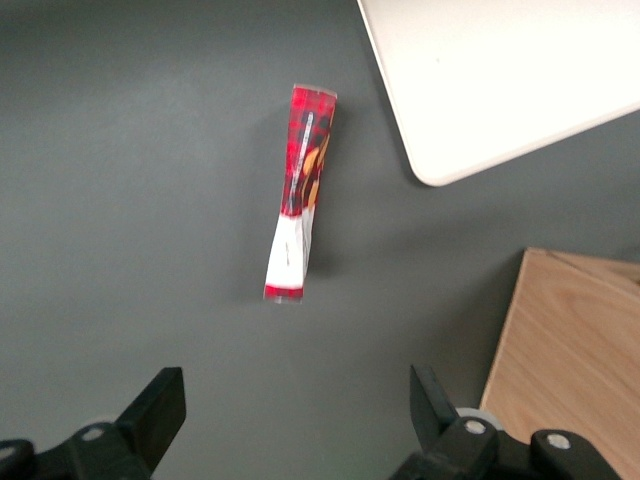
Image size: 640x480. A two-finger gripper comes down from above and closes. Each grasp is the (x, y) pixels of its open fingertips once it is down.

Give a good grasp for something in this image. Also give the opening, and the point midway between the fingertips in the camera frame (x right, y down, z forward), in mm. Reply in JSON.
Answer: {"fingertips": [[272, 193], [316, 200]], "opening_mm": 45, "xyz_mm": [-28, -49, 393]}

